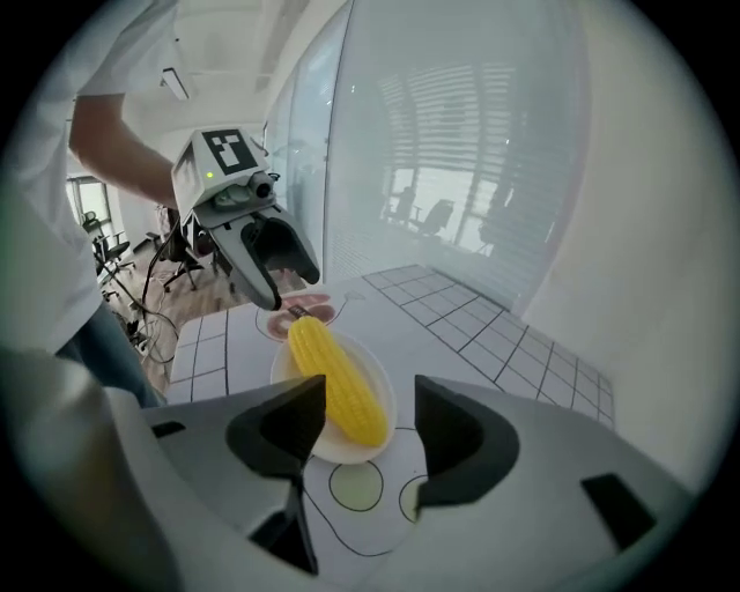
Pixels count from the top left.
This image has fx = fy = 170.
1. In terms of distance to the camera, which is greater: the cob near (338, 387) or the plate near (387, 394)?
plate
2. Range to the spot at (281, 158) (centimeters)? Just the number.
162.6
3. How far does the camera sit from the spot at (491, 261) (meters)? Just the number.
0.361
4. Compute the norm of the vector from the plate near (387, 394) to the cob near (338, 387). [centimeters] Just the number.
6.3
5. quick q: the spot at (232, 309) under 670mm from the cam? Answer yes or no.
yes
